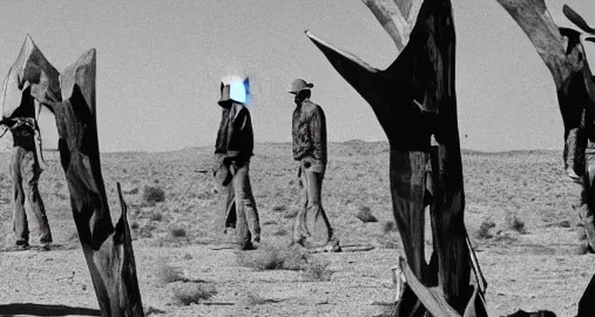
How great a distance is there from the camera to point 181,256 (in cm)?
1716

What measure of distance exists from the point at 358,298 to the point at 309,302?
1.89 feet

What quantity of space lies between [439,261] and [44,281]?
6.47 meters

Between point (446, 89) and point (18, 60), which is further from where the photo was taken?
point (18, 60)

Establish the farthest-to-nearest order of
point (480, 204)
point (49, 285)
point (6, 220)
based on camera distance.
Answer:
point (480, 204) → point (6, 220) → point (49, 285)

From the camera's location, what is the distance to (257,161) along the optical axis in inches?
2578

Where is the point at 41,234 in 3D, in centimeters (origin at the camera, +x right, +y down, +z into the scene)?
(-362, 107, 1690)

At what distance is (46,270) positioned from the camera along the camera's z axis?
14925 mm

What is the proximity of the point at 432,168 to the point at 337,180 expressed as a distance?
41.0 metres

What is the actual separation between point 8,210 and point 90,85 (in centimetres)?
2146

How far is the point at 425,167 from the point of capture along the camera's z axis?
8911 mm

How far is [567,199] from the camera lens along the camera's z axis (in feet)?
127

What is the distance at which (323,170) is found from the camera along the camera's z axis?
686 inches

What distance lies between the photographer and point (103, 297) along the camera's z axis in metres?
8.19

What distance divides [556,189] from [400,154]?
3723 cm

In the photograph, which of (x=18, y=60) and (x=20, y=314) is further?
(x=18, y=60)

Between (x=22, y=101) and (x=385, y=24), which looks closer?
(x=385, y=24)

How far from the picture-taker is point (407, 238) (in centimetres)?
885

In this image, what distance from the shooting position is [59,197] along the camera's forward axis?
38.2 metres

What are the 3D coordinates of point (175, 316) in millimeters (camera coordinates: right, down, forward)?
(-1170, 1517, 11534)

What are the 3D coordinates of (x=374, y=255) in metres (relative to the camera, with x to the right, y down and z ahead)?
(1.10, 1.38, 17.32)

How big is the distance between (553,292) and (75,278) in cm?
550

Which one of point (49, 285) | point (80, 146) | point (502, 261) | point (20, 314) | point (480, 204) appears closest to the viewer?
point (80, 146)
